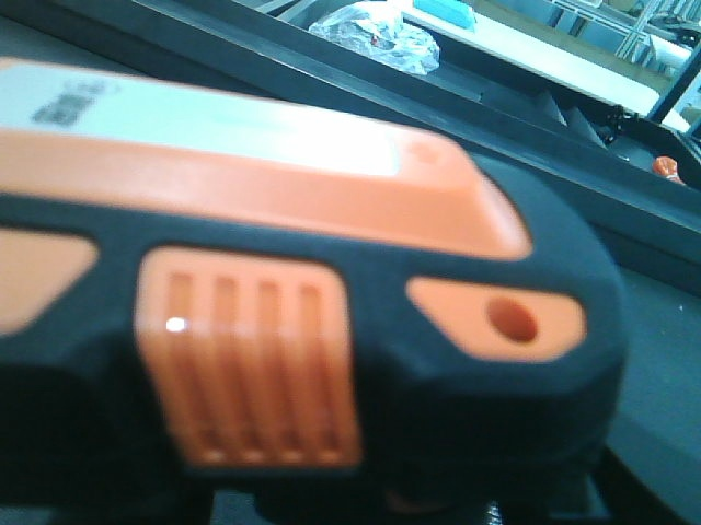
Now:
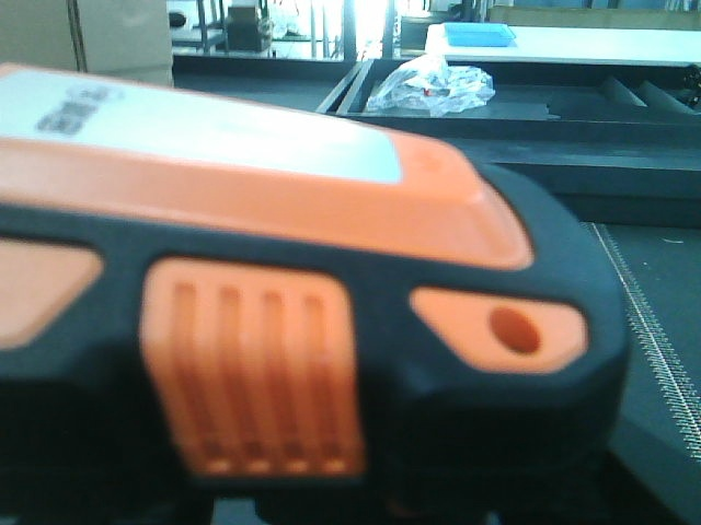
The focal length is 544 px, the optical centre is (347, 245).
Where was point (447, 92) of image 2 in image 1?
[392, 45]
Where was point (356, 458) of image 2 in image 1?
moved
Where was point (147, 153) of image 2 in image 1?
moved
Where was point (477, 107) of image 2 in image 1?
[416, 74]
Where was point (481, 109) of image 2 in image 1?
[420, 77]
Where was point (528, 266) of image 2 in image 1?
moved
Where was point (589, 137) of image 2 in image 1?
[507, 132]
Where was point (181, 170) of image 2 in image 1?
moved
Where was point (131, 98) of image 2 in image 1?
moved
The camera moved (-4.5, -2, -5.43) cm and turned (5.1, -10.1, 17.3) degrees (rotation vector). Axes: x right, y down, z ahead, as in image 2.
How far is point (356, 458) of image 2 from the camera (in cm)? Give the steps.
In image 1: it moved, so can't triangulate
Depth by eye ~ 5.9 cm
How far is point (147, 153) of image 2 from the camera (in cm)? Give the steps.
In image 1: it moved, so can't triangulate
Depth by eye ~ 6.7 cm
